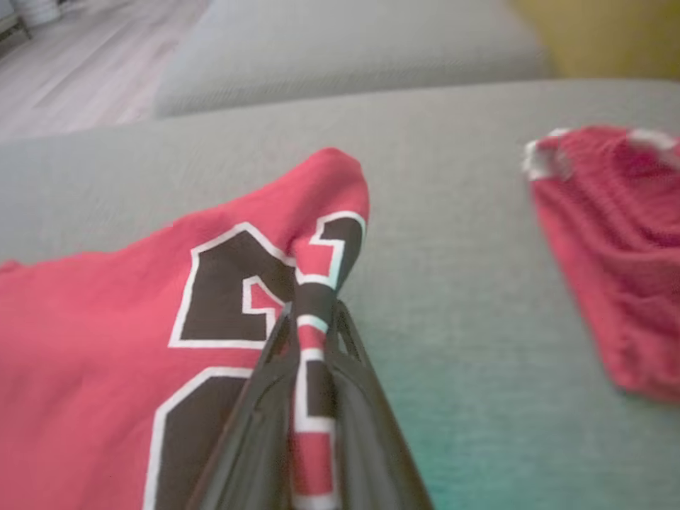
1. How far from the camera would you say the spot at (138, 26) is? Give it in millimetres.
2008
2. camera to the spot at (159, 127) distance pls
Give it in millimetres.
309
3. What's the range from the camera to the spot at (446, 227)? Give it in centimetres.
18.8
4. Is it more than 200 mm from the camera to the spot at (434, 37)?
Yes.
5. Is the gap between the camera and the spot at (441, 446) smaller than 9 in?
Yes.
